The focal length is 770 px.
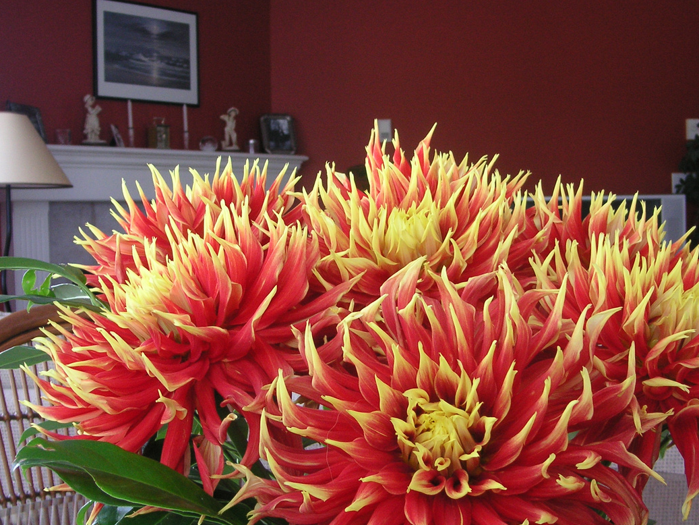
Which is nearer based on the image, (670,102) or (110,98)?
(110,98)

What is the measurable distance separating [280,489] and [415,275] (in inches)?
3.1

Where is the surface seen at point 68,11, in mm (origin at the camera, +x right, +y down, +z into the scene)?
(-1700, -1523, 4776)

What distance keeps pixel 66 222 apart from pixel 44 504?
14.6 ft

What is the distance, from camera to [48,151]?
3.64 metres

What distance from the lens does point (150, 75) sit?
5109 millimetres

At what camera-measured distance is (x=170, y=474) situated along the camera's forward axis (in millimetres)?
249

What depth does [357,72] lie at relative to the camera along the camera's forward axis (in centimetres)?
560

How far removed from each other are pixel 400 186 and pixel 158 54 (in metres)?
5.12

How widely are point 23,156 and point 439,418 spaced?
11.9 feet

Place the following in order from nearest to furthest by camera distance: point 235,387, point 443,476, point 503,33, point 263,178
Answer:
point 443,476
point 235,387
point 263,178
point 503,33

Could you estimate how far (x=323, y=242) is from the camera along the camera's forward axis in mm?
316

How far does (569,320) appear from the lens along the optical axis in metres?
0.25

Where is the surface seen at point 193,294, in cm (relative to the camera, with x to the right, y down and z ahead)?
(-5, 1, 25)

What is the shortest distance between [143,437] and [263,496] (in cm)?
4

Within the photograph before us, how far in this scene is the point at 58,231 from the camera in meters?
4.75

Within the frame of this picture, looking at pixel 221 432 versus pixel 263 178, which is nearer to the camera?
pixel 221 432

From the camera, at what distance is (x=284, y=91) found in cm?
562

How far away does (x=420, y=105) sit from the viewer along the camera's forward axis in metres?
5.65

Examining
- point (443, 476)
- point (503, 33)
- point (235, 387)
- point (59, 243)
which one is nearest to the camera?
point (443, 476)

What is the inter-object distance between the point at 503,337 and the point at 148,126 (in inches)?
203

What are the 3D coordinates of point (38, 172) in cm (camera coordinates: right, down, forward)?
(-139, -40, 353)
